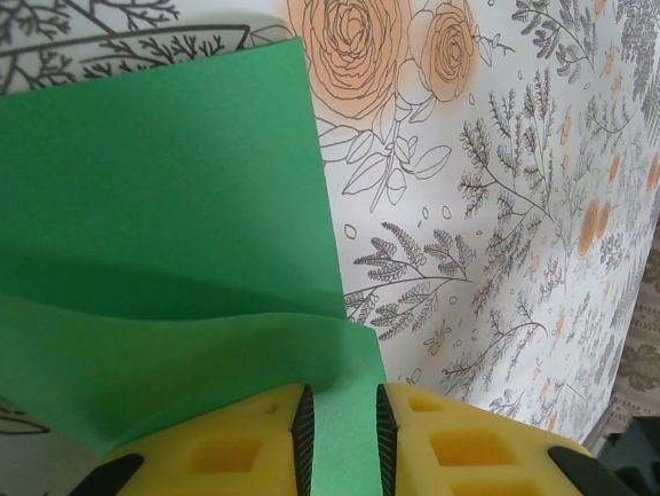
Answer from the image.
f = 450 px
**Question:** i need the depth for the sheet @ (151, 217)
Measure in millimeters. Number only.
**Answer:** 70

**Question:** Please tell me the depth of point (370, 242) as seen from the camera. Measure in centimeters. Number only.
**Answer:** 11.9

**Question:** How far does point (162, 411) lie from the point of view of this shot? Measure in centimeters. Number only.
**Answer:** 7.5

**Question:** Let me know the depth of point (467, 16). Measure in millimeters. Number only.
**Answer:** 128

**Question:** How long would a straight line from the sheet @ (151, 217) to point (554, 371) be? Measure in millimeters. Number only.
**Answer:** 324

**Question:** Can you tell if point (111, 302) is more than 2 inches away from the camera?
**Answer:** yes

